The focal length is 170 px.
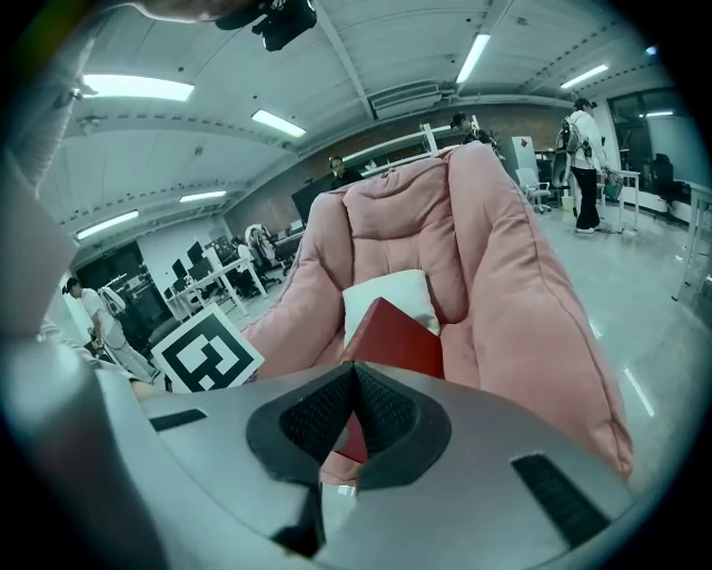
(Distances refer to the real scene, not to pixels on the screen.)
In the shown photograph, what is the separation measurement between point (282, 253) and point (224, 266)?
150.4 centimetres

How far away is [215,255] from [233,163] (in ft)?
8.037

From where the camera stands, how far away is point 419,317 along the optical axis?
1.180 ft

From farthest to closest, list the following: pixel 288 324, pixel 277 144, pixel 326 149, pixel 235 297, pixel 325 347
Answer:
pixel 326 149, pixel 277 144, pixel 235 297, pixel 325 347, pixel 288 324

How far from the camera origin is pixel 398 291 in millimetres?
405

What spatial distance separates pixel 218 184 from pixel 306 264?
194.28 inches

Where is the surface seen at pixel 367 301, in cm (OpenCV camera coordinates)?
(3.0, 4.7, 42.1)

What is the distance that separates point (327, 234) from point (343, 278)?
161 mm

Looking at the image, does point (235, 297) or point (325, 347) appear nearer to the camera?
point (325, 347)

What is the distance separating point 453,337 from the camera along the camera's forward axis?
0.327 m

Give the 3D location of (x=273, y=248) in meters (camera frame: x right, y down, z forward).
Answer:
(-1.659, -0.677, 3.135)

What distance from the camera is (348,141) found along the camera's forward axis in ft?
10.012

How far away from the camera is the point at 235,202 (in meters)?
4.242

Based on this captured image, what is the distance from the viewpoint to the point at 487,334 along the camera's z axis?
0.210 m

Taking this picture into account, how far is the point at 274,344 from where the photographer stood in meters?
0.327

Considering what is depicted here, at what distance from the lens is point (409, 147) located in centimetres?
275.5

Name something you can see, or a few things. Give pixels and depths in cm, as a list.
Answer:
- book [395,335]: 29.5 cm

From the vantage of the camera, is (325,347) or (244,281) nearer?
(325,347)
